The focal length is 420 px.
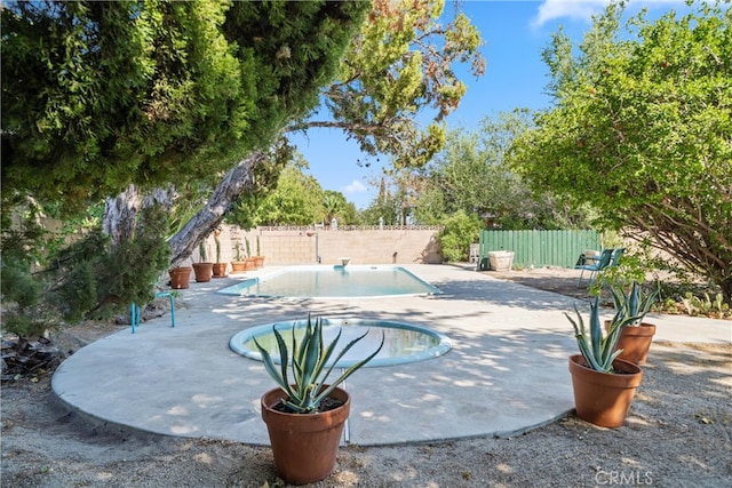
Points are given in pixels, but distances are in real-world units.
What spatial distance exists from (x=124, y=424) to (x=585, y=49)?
21.0 metres

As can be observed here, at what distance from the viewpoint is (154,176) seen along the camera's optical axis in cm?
234

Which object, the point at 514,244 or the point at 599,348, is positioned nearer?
the point at 599,348

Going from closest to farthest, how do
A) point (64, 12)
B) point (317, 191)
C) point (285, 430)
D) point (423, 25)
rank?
point (64, 12) < point (285, 430) < point (423, 25) < point (317, 191)

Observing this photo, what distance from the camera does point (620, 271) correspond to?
7027 mm

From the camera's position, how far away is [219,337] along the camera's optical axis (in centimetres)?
552

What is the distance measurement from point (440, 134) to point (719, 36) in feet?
16.3

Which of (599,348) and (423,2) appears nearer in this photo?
(599,348)

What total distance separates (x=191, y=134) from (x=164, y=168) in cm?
30

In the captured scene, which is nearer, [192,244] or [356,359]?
[356,359]

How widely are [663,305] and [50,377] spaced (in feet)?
29.1

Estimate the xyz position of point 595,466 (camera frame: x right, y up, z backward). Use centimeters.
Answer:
(130, -126, -239)

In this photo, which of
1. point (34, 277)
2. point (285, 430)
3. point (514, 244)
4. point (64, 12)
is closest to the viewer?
point (64, 12)

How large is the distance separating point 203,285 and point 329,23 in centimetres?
1058

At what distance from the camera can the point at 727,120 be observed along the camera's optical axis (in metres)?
5.77

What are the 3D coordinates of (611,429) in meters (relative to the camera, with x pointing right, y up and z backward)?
(1.66, -1.25, -2.86)

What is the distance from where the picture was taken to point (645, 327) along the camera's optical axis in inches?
163

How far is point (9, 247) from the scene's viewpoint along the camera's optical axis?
246cm

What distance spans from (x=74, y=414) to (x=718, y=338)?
6960mm

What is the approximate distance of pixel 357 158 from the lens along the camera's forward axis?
10.9 m

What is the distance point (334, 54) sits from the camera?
274 cm

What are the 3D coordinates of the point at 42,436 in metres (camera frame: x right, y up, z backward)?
(-2.21, -1.32, -2.90)

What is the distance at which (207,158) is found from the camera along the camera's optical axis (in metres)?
2.35
